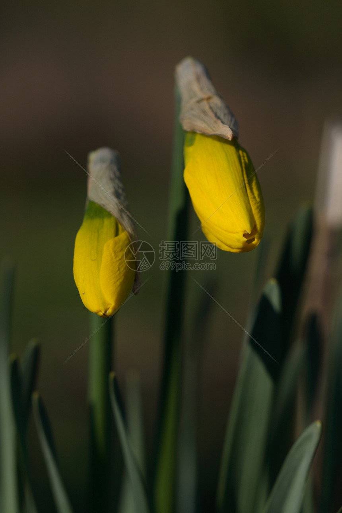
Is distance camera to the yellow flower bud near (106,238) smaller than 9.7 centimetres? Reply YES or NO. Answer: NO.
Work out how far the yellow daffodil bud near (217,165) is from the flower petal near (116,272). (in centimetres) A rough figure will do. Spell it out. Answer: Four centimetres.
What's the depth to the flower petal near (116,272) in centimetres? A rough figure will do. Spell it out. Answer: Seventeen centimetres.
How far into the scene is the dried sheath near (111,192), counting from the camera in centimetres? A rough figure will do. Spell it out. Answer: Nineteen centimetres.
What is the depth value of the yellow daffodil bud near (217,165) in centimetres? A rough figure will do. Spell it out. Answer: Eighteen centimetres.
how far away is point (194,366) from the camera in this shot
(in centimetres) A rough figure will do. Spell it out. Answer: Twenty-seven centimetres.
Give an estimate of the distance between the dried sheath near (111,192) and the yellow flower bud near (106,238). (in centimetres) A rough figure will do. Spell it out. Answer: Two centimetres.
